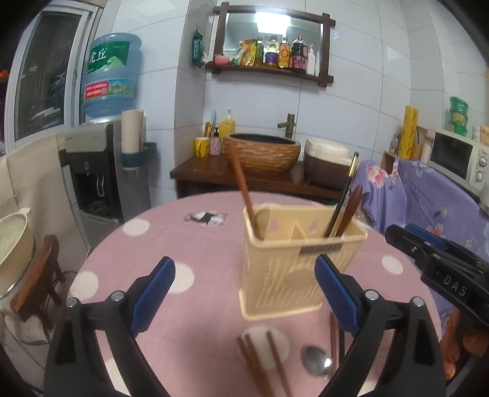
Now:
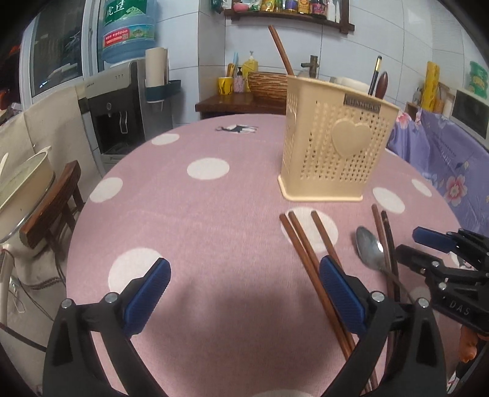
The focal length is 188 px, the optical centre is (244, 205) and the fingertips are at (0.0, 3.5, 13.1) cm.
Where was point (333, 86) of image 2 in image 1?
[288, 244]
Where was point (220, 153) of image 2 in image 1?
[187, 257]
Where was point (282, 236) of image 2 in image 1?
[237, 359]
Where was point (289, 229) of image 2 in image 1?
[243, 352]
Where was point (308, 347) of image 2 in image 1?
out of view
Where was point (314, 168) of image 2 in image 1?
[269, 299]
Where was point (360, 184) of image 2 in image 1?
[319, 297]
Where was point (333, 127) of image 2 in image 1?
[286, 274]
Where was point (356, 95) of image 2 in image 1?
[314, 245]
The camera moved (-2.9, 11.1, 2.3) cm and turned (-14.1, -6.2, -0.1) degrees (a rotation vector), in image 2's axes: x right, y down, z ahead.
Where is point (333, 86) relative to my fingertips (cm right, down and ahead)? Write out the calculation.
Match in image 1: (288, 244)
Lens distortion: too large to triangulate
Estimated depth ≈ 14.1 cm
Right of the camera ≈ 8.7 cm
Down from the camera ≈ -11.6 cm
From the fingertips = (right, down, depth) − fingertips = (8.7, -11.6, 14.1) − (0.0, 3.5, 13.1) = (8.7, -15.1, 1.0) cm
Is that point where the fingertips would close? no
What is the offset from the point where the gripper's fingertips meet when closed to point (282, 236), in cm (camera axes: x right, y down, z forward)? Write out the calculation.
Match in image 1: (237, 359)
Lens distortion: too large to triangulate
Estimated depth ≈ 20.1 cm
Right of the camera = (x − centre x) × depth ÷ focal length = (282 − 244) × 20.1 ÷ 188 = 4.1 cm
Down from the camera = (y − centre y) × depth ÷ focal length = (236 − 205) × 20.1 ÷ 188 = 3.3 cm
From the fingertips = (right, down, depth) − fingertips = (4.1, 3.3, 20.1) − (0.0, 3.5, 13.1) = (4.1, -0.2, 7.0) cm
Is that point where the fingertips would close? no
